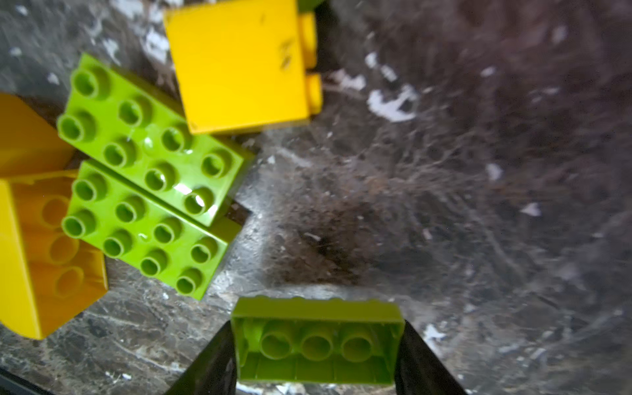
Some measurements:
Along the viewing direction, how far away is the spot at pixel <219, 197>? Round it. Spell it out.
Nine centimetres.
I want to know how far the spot at pixel <329, 160> is from the camera. Round it. Spell it out.
Ten centimetres.
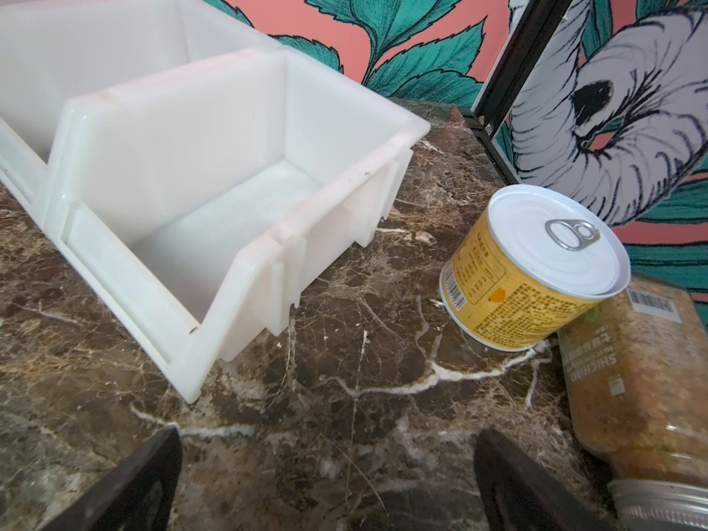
Along the viewing direction, how far away is the spot at pixel <273, 453>? Round it. Spell it out.
Fourteen centimetres.
I want to know how far the spot at pixel <493, 213> is from the camera. Round it. Spell it out.
Eighteen centimetres.
